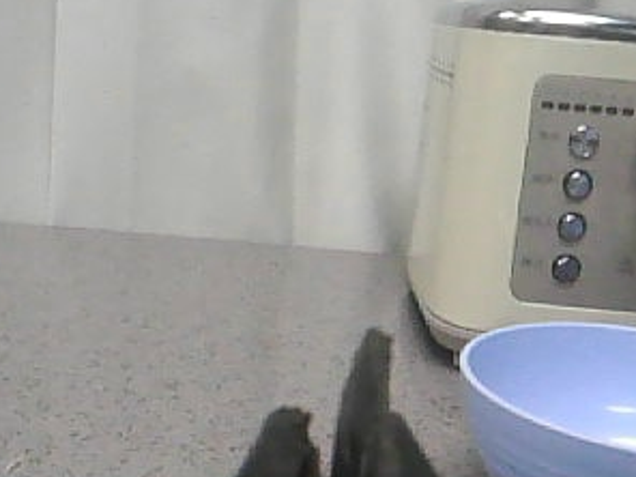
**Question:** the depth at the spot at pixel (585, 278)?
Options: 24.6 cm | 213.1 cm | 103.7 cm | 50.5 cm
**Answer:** 50.5 cm

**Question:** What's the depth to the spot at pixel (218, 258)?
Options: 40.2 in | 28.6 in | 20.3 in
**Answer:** 28.6 in

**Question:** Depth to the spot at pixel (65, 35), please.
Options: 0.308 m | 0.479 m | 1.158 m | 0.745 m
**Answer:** 0.745 m

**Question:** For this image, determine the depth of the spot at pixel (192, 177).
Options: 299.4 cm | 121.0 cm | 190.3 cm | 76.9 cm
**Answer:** 76.9 cm

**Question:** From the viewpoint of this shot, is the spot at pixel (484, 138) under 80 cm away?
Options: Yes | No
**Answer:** Yes

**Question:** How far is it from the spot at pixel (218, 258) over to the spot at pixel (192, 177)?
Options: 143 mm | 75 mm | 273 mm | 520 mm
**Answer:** 75 mm

